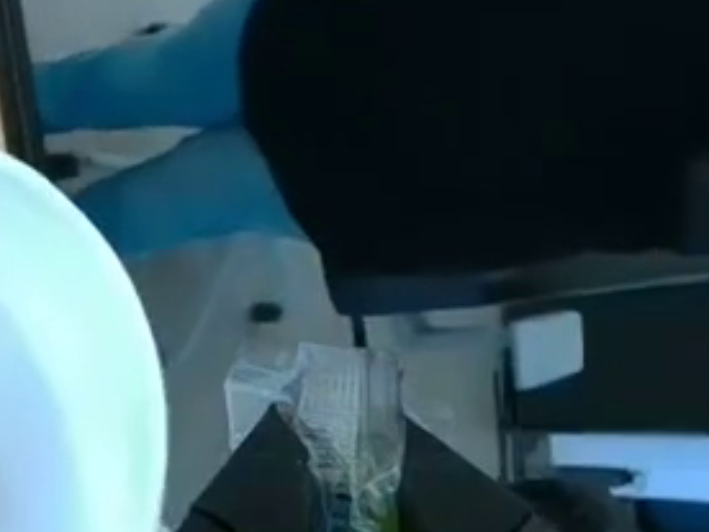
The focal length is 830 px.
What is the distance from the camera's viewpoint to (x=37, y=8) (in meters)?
1.372

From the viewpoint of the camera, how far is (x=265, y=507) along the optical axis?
74 millimetres

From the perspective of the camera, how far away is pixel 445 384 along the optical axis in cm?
253.9

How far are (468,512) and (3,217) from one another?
0.172 m

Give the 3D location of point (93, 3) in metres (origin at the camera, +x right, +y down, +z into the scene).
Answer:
(-0.479, -0.479, 1.494)

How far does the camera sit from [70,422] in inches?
9.50

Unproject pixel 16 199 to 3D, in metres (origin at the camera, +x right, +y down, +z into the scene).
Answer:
(-0.086, -0.017, 0.203)

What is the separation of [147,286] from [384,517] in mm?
1454

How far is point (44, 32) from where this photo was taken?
54.64 inches

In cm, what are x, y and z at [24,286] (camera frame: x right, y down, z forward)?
(-9.5, 0.6, 23.1)

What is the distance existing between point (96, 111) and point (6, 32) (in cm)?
72.1

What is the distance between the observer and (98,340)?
0.233 m

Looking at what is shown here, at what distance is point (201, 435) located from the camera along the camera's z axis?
1593 millimetres

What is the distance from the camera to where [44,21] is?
4.560ft

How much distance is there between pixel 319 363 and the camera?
0.104m
